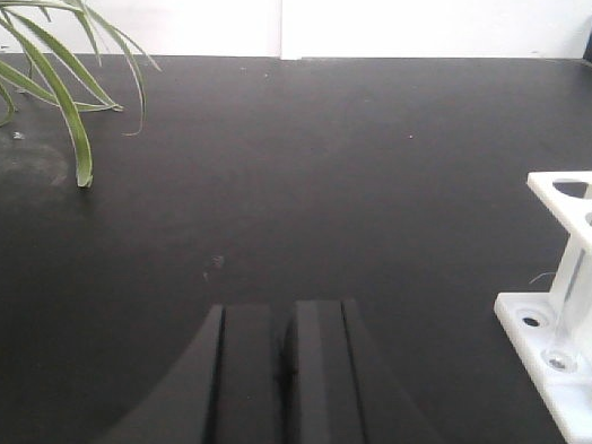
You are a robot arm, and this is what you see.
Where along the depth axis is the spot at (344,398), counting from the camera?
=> ~8.7 centimeters
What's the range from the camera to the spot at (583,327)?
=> ~29.7 centimeters
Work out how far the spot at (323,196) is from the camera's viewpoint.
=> ~47.0 centimeters
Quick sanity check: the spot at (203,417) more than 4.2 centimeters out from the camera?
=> yes
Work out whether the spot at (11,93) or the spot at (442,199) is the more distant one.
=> the spot at (11,93)
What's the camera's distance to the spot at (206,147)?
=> ~54.2 centimeters
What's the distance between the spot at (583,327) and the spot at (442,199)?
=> ~19.1 centimeters
